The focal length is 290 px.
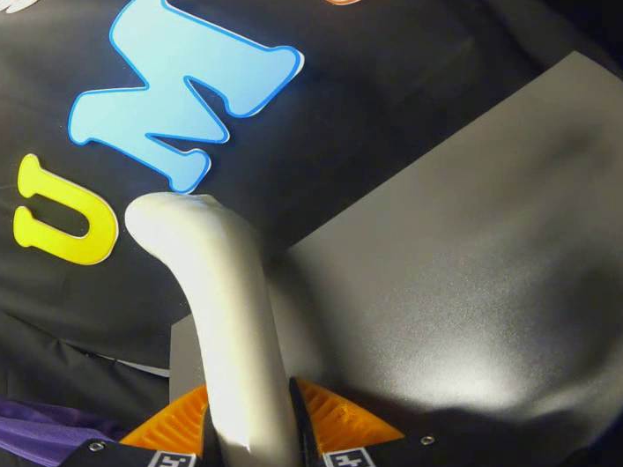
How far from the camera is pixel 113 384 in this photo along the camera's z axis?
2.197 ft

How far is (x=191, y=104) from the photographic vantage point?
1.253 feet

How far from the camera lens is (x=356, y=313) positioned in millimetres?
169

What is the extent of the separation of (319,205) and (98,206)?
0.450 meters

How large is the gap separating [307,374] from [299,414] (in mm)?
71

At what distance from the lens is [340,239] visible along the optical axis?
0.666 ft

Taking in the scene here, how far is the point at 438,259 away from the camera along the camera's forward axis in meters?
0.150

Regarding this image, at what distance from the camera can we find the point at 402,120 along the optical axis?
46.3 cm

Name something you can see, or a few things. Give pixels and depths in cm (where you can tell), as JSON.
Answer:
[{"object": "purple garment", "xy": [12, 426]}, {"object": "steamer", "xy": [228, 325], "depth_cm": 10.4}]

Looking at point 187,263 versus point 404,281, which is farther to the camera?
point 404,281

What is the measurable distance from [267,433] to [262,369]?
29 mm

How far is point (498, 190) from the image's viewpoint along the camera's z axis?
0.139 m

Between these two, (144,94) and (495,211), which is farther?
(144,94)

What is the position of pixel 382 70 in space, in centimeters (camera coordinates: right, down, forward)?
(13.2, -30.8, 39.6)

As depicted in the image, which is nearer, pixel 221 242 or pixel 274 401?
pixel 274 401

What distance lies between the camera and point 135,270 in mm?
586

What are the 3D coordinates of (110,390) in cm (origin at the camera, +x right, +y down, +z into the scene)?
(-66.9, 62.2, 67.1)

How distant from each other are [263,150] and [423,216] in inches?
14.35
